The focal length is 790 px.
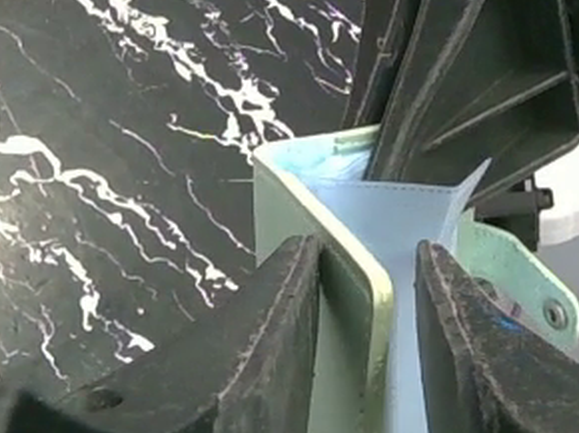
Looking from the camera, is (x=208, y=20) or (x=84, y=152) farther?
(x=208, y=20)

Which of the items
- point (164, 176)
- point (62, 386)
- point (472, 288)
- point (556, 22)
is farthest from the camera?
point (164, 176)

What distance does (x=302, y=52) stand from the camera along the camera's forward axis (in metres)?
0.622

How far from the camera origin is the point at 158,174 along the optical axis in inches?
20.55

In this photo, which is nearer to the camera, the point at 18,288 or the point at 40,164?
the point at 18,288

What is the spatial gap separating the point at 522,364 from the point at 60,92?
1.539 ft

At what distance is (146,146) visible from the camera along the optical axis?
526mm

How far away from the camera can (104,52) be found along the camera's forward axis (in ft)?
1.763

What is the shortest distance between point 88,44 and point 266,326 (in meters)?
0.471

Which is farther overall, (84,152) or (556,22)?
(84,152)

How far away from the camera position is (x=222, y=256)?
1.712 ft

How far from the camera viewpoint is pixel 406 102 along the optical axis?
7.83 inches

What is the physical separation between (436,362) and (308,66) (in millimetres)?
530

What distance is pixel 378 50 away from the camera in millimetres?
209

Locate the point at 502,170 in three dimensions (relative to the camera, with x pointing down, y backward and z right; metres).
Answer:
(-0.013, -0.221, 0.062)

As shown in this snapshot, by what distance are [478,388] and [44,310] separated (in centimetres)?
41.1

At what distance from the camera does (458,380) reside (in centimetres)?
8.5

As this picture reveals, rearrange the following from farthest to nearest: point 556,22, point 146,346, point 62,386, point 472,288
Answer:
point 146,346, point 62,386, point 556,22, point 472,288

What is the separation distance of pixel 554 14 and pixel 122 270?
345 millimetres

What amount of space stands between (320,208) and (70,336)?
1.111 ft

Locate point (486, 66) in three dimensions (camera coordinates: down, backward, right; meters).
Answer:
(-0.041, -0.209, 0.054)

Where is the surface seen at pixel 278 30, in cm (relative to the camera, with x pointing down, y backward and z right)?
(-14.8, -61.8, -0.8)

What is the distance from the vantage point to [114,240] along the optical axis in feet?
1.612
